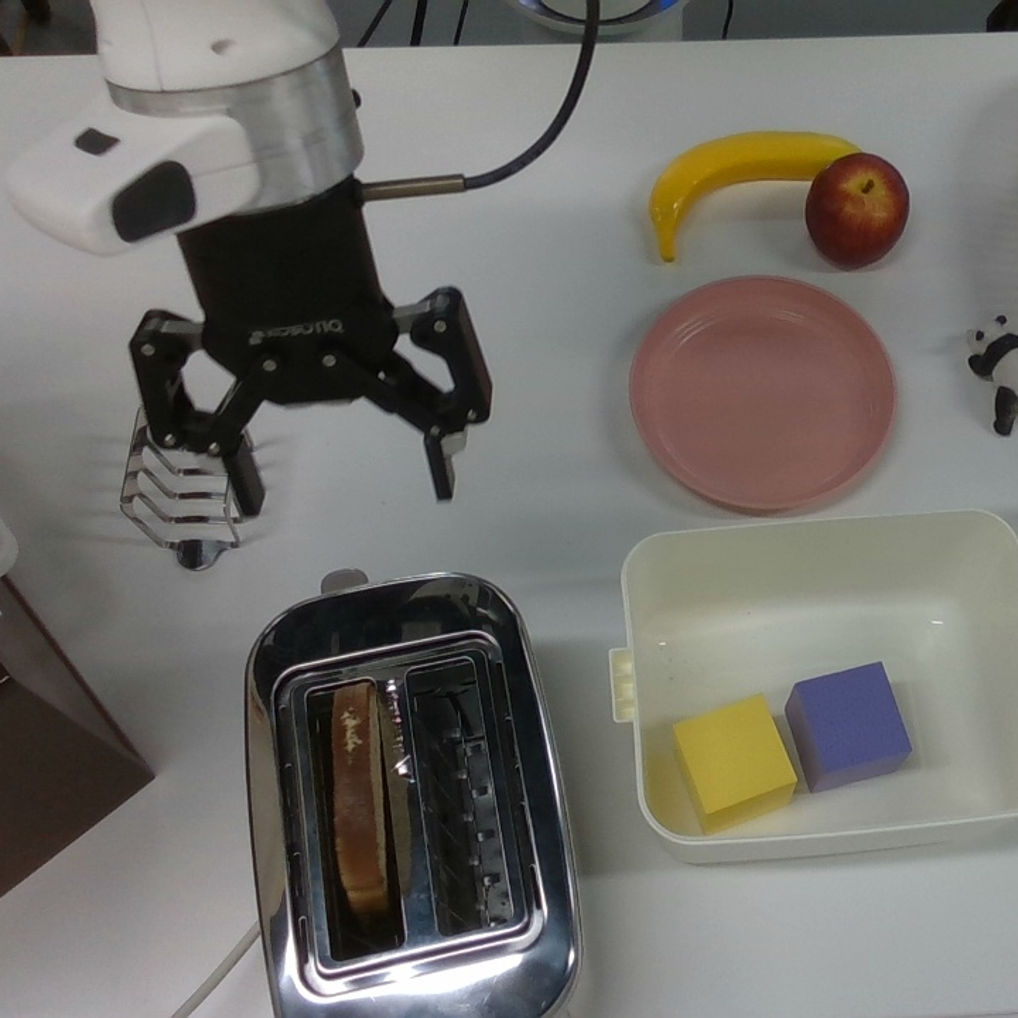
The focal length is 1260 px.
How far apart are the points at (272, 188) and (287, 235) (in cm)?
2.3
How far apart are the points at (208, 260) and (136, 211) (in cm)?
5.4
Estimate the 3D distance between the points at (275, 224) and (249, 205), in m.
0.011
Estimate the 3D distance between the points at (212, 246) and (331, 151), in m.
0.060
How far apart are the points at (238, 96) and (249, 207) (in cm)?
4.9
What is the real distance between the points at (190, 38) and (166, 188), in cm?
5.2
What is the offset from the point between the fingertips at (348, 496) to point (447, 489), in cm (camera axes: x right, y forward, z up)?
4.9, -0.5, 0.3
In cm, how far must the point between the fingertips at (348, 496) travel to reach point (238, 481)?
5.1
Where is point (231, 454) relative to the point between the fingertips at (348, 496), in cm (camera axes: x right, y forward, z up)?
-4.6, -3.0, 1.9
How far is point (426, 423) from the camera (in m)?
0.575
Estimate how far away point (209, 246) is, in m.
0.493
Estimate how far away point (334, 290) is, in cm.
51.5
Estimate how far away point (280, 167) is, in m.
0.470
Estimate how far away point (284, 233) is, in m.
0.490
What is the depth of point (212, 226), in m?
0.490
